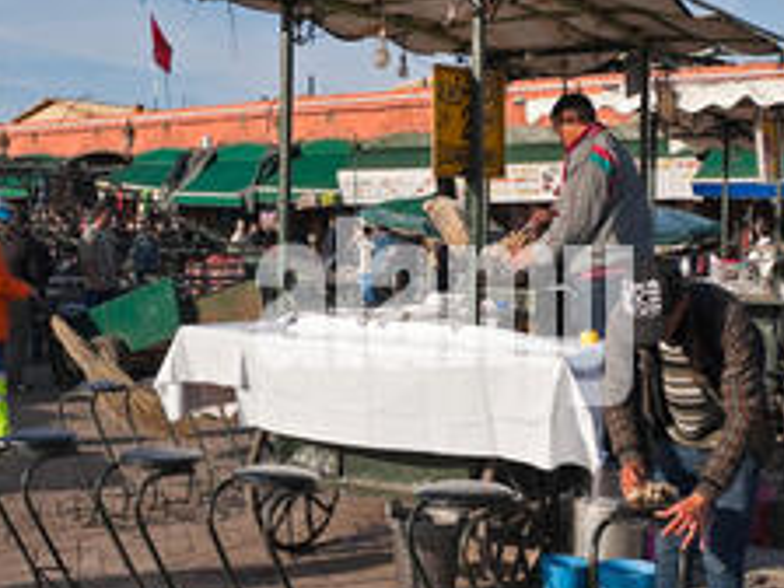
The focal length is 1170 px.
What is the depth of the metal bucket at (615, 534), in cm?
530.9
